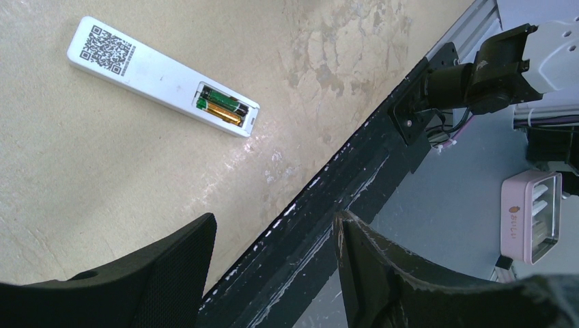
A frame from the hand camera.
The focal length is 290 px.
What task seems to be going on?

The robot seems to be handling the batteries of a remote control, either putting them in or taking them out.

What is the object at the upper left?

It is a white remote control lying back side up, with its battery compartment open.

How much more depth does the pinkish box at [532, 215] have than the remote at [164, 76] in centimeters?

The pinkish box at [532, 215] sits 39.9 cm further back.

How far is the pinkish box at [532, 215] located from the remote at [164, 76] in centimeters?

Best guess: 76.0 cm.

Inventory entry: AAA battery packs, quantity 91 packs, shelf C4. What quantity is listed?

The listed quantity is 91 packs.

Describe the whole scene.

A white remote with a printed code and exposed batteries lies on a worn beige tabletop with a dark edge. Two black gripper fingers reach in from the bottom, and part of a black and white robotic device is at the upper right. Beyond the table edge, a pinkish box sits lower down on the right.

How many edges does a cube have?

A cube has 12 edges.

